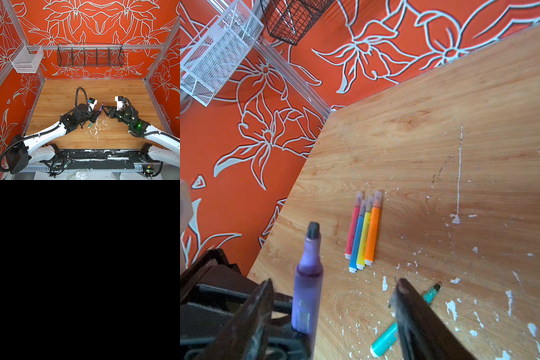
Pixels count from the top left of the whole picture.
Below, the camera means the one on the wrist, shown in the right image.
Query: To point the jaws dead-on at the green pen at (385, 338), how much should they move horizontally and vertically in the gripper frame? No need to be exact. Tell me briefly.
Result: You'd go 69 millimeters to the right and 211 millimeters down.
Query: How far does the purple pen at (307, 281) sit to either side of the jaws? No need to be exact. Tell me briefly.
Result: Looks like 12 millimeters to the left.
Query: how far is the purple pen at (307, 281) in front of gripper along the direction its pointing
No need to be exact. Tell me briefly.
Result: Roughly 6 millimeters ahead of the tips.
